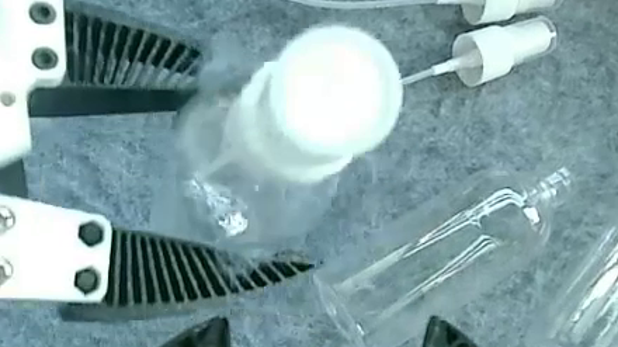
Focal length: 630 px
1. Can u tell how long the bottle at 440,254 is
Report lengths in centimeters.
around 12.4 centimeters
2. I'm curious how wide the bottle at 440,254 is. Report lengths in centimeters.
I'd say 4.4 centimeters.
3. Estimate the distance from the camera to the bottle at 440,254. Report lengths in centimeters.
It's about 27.1 centimeters away.
